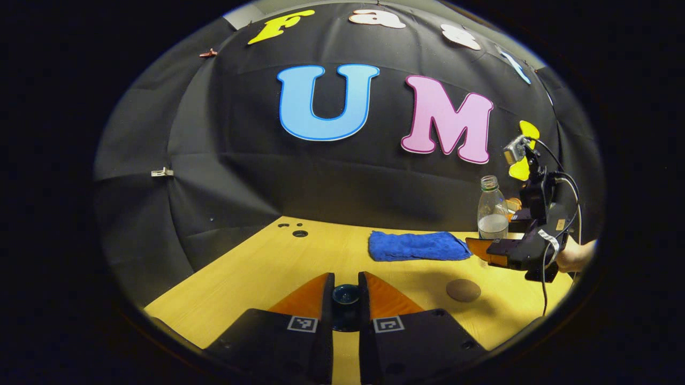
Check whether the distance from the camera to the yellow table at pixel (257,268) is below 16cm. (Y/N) N
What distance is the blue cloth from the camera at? 46.4cm
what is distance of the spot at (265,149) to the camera 53.7cm
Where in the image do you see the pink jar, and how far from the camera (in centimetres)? Not found
